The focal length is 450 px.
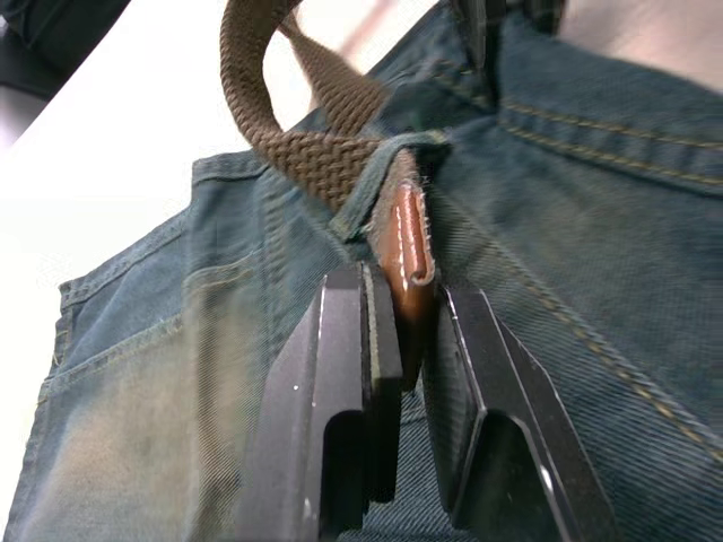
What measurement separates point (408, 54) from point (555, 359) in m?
0.170

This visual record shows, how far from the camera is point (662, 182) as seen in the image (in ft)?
0.401

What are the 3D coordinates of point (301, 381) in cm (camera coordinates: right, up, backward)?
(-0.8, -1.6, -6.2)

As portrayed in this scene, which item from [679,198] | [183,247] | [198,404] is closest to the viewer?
[679,198]

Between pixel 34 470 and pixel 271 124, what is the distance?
10.24 inches

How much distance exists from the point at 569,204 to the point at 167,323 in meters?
0.204

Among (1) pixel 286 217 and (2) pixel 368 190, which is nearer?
(2) pixel 368 190

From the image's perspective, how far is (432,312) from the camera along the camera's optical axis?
0.251 ft

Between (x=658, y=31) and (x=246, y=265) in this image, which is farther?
(x=246, y=265)

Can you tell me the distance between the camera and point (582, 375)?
109mm

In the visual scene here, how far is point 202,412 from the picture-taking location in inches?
7.69

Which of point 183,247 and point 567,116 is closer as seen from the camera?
point 567,116

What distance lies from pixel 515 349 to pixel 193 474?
0.549ft

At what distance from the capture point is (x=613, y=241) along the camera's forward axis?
0.123 metres

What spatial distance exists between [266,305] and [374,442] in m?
0.145

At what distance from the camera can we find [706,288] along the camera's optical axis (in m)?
0.103

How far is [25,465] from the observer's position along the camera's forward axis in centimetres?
27.8

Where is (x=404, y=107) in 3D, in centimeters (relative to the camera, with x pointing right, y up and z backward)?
(1.7, 6.2, -17.0)

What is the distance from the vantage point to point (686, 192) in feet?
0.389

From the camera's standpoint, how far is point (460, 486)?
0.210ft

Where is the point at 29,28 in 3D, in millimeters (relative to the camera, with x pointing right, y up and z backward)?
(-602, 439, -799)

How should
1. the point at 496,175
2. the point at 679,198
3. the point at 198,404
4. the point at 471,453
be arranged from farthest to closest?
the point at 198,404 → the point at 496,175 → the point at 679,198 → the point at 471,453
